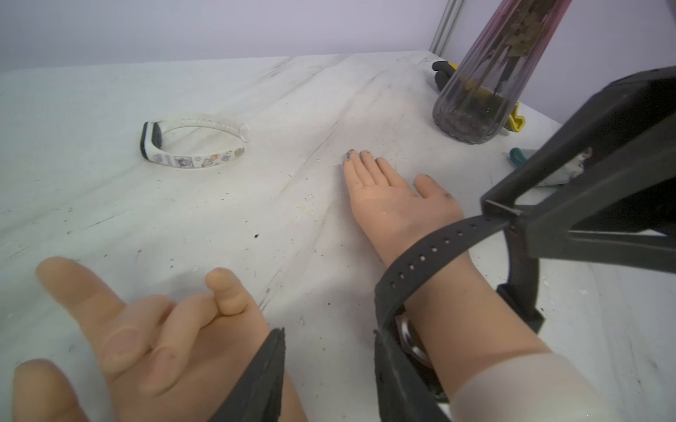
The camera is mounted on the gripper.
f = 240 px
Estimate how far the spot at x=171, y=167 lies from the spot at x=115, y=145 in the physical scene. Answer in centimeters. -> A straight line from the spot at x=115, y=145 to the spot at x=171, y=167 would be 6.4 centimeters long.
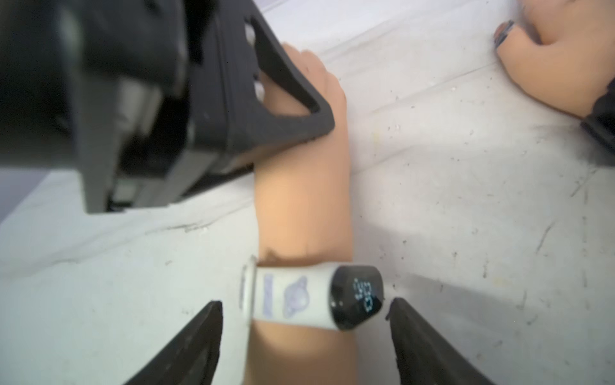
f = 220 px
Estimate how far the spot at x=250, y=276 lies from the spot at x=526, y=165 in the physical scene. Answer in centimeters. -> A straight line from the spot at x=526, y=165 to the spot at x=250, y=276 would be 16.4 centimeters long.
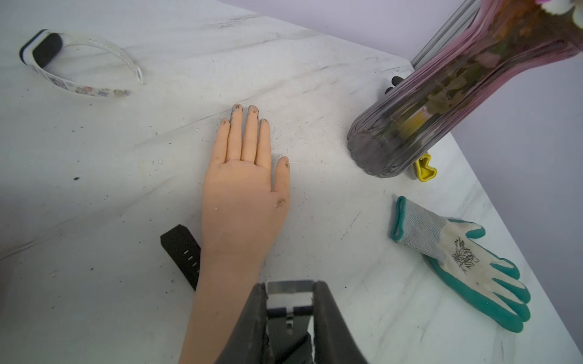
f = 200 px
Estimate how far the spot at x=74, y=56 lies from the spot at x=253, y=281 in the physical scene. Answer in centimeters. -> A straight line from the spot at x=253, y=281 to the spot at x=74, y=56 would be 30.1 centimeters long.
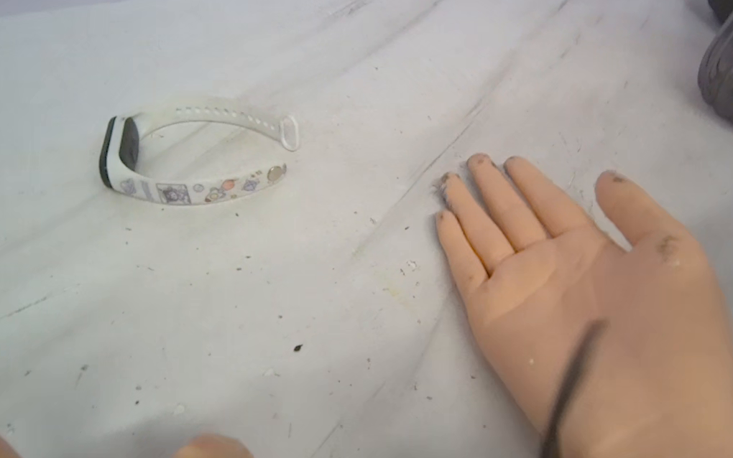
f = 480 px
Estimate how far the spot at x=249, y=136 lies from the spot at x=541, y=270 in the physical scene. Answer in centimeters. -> A straight line from the spot at x=541, y=270 to the spot at x=249, y=136 would be 18.4 centimeters long.
